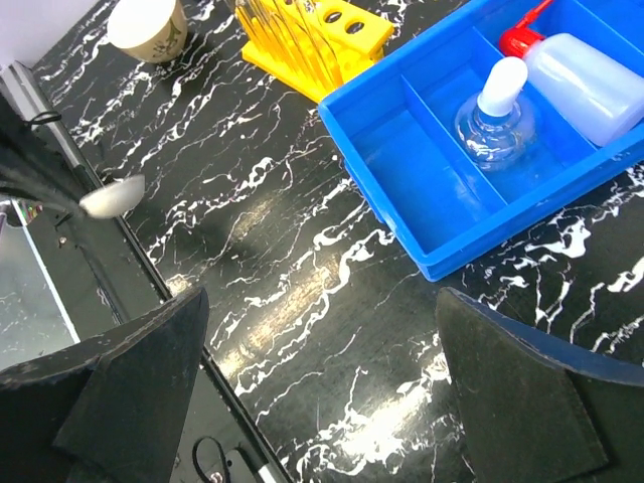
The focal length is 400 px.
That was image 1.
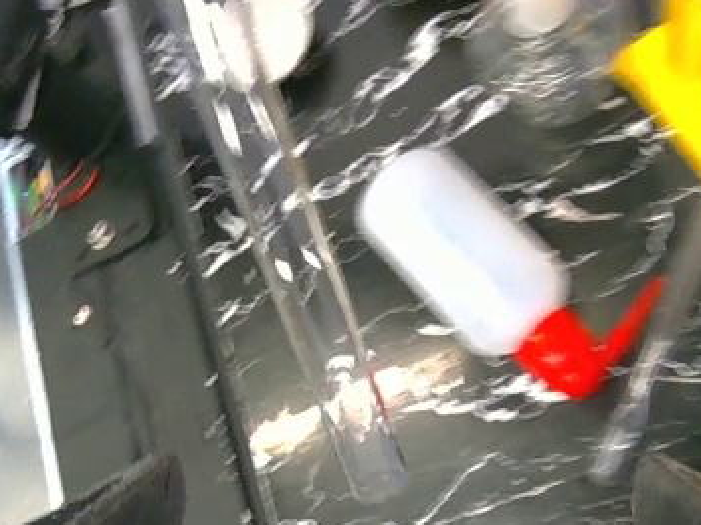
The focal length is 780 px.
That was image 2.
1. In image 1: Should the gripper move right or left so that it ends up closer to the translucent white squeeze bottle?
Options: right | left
right
